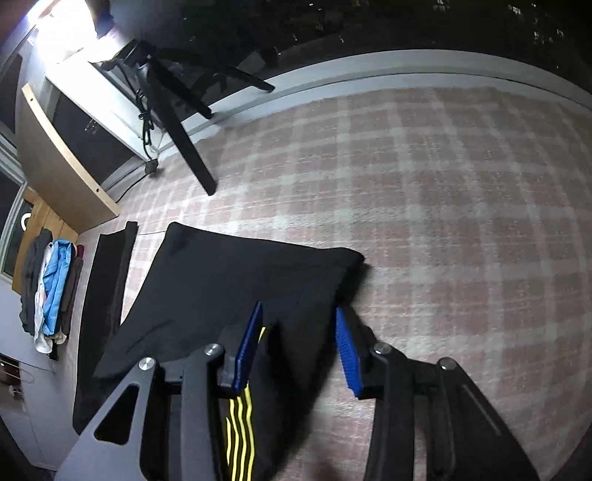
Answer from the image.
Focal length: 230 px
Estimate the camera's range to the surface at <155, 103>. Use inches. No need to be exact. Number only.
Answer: 6
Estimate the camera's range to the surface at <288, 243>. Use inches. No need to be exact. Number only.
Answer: 5
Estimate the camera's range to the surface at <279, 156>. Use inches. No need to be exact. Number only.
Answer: 7
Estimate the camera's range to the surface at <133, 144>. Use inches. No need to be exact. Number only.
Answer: 12
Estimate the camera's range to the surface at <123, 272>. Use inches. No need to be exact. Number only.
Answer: 9
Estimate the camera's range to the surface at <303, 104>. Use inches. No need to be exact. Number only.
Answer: 8
